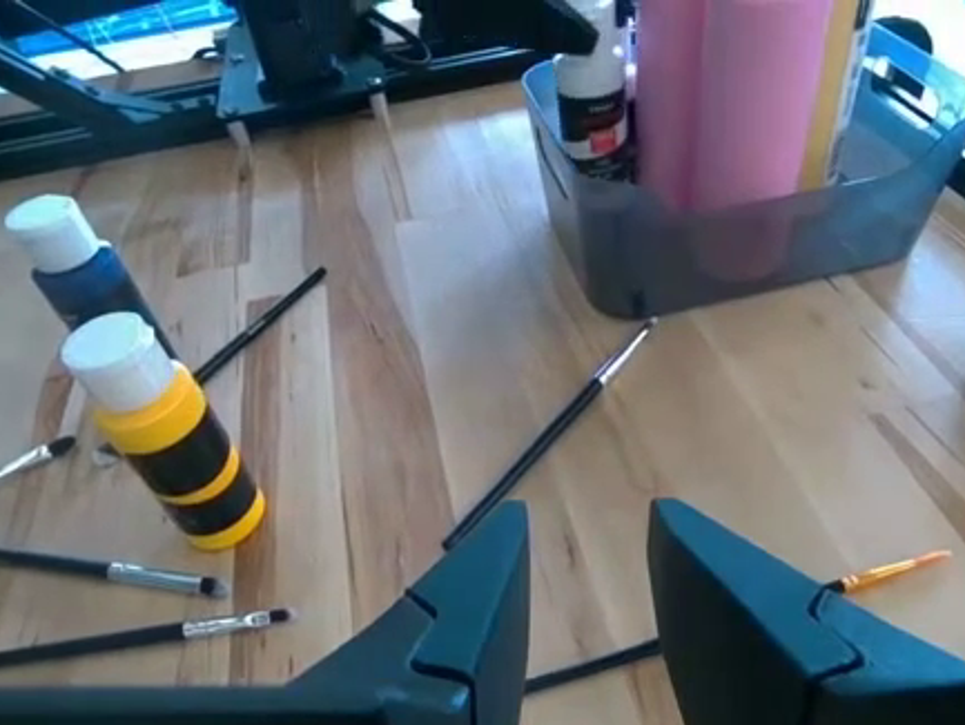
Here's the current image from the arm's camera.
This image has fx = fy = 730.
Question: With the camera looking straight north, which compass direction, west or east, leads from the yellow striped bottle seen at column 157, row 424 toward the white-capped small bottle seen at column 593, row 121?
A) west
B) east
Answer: B

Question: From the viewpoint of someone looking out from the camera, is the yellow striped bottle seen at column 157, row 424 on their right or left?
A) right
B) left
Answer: B

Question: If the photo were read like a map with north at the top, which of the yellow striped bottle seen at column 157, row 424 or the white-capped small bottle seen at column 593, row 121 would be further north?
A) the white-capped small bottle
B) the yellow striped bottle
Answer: A

